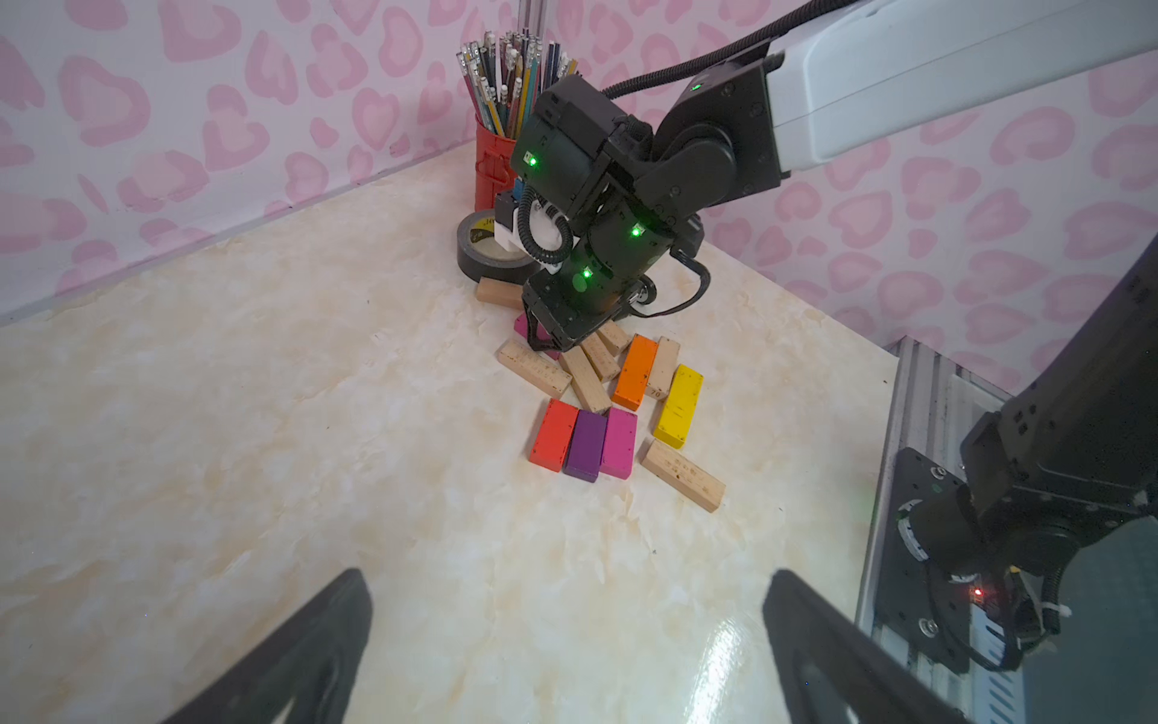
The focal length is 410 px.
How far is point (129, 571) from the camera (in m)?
0.266
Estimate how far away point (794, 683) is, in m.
0.084
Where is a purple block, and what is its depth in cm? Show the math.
Pixel: (585, 454)
Edges: (578, 478), (596, 413)
Size in the image = sqrt((596 - 578)**2 + (478 - 413)**2) = 67 px
True size ~ 6.1 cm
Distance from the camera = focal length * true size / size in the image = 410 * 6.1 / 67 = 37.3 cm
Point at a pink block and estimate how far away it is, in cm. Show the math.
Pixel: (621, 420)
Edges: (615, 476), (624, 410)
Size in the image = sqrt((624 - 615)**2 + (476 - 410)**2) = 67 px
True size ~ 6.1 cm
Distance from the camera = focal length * true size / size in the image = 410 * 6.1 / 67 = 37.3 cm
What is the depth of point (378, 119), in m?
0.550
